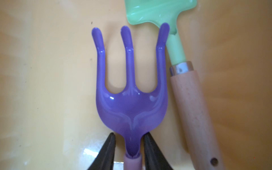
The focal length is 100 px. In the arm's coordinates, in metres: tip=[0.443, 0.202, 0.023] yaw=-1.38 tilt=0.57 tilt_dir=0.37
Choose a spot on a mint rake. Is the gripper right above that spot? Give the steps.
Mint rake: pixel (191, 110)
Where the gripper would land: (131, 138)
Offset right in the picture ≈ 0.050 m
Offset up in the picture ≈ 0.029 m
Picture right, in the arm's axes = (cos(yaw), sin(yaw)) = (cos(-1.38), sin(-1.38)) = (0.190, -0.982)
Picture up, in the arm's axes = (-sin(yaw), cos(yaw)) = (0.982, 0.190)
Move = offset right × picture right + offset up × picture up = 0.050 × (0.190, -0.982) + 0.029 × (0.982, 0.190) = (0.038, -0.044) m
Goal = tip + move = (0.443, 0.202) + (0.038, -0.044) = (0.481, 0.158) m
Distance to move = √(0.038² + (-0.044)²) = 0.058 m
Lined up (within 0.02 m)? 0.058 ≥ 0.02, so no
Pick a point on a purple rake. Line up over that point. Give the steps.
Purple rake: pixel (130, 106)
Where the gripper would land: (131, 138)
Offset right in the picture ≈ -0.001 m
Offset up in the picture ≈ 0.031 m
Picture right, in the arm's axes = (cos(yaw), sin(yaw)) = (cos(-1.38), sin(-1.38)) = (0.190, -0.982)
Picture up, in the arm's axes = (-sin(yaw), cos(yaw)) = (0.982, 0.190)
Move = offset right × picture right + offset up × picture up = -0.001 × (0.190, -0.982) + 0.031 × (0.982, 0.190) = (0.030, 0.007) m
Goal = tip + move = (0.443, 0.202) + (0.030, 0.007) = (0.473, 0.209) m
Distance to move = √(0.030² + 0.007²) = 0.031 m
Lined up to begin with (within 0.02 m)? 0.031 ≥ 0.02, so no
